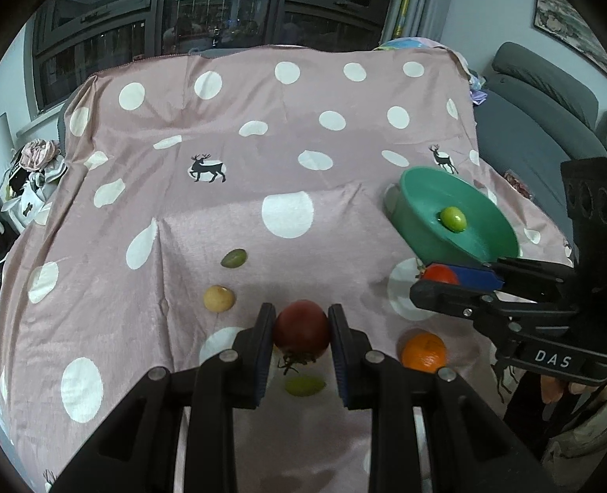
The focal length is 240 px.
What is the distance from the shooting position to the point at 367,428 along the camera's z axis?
6.08 inches

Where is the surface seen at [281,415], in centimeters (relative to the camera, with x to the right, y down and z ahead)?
(-1.8, 13.9, 16.1)

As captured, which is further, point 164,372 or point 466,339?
point 466,339

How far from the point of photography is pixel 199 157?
0.402 m

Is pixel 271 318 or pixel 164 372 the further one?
pixel 271 318

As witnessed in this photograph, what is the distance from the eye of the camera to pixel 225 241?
0.272 metres

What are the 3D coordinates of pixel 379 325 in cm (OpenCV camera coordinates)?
(7.8, 8.1, 23.1)

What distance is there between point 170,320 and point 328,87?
2.082ft

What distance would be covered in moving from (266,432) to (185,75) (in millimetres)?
641

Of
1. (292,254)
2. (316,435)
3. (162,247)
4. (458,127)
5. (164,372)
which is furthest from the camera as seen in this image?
(458,127)

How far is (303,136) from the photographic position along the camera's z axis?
0.491m

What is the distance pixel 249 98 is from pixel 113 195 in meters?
0.379

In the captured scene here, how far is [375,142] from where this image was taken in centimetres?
53.4

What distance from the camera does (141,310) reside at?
0.186 metres

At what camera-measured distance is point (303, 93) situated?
528 mm

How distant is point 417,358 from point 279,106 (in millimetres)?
582

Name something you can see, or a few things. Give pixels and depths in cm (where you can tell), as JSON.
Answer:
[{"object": "dark red tomato", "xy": [301, 329], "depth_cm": 10.0}, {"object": "grey sofa", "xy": [539, 123]}]

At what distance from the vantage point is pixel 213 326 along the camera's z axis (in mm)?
208
